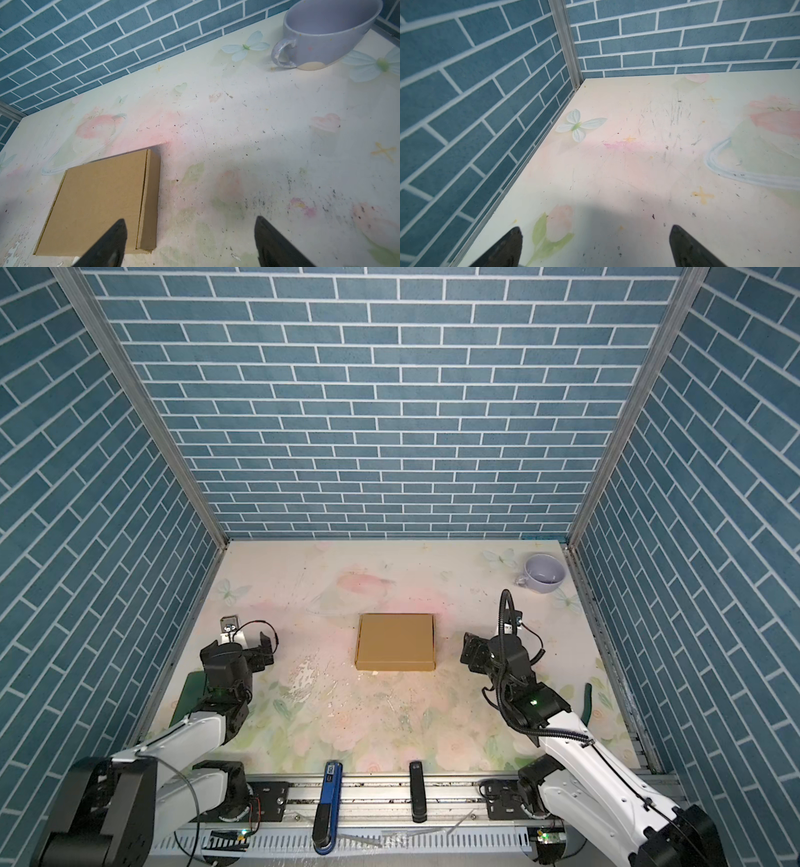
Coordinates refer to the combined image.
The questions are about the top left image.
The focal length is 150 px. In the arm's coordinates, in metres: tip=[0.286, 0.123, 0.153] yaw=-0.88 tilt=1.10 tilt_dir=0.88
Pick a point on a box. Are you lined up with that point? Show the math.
Box: at (101, 202)
Spot straight below the gripper: (224, 237)
Error right in the image ≈ -0.190 m
Error up in the image ≈ 0.049 m
Image right, in the arm's axes = (cos(yaw), sin(yaw)) = (cos(-0.88), sin(-0.88)) = (0.637, -0.771)
Image up, in the arm's axes = (-sin(yaw), cos(yaw)) = (0.771, 0.637)
Move = error right × image right + error up × image up = -0.190 × (0.637, -0.771) + 0.049 × (0.771, 0.637) = (-0.083, 0.178) m
Goal = tip + move = (0.286, 0.123) + (-0.083, 0.178) = (0.203, 0.301) m
Distance to move = √((-0.083)² + 0.178²) = 0.196 m
Lined up (within 0.02 m)? 0.196 ≥ 0.02, so no
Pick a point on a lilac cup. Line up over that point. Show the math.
Lilac cup: at (328, 36)
Spot straight below the gripper: (224, 237)
Error right in the image ≈ 0.190 m
Error up in the image ≈ 0.220 m
Image right, in the arm's axes = (cos(yaw), sin(yaw)) = (cos(-0.88), sin(-0.88)) = (0.637, -0.771)
Image up, in the arm's axes = (-sin(yaw), cos(yaw)) = (0.771, 0.637)
Move = error right × image right + error up × image up = 0.190 × (0.637, -0.771) + 0.220 × (0.771, 0.637) = (0.291, -0.006) m
Goal = tip + move = (0.286, 0.123) + (0.291, -0.006) = (0.577, 0.117) m
Distance to move = √(0.291² + (-0.006)²) = 0.291 m
Lined up before moving (within 0.02 m)? 0.291 ≥ 0.02, so no
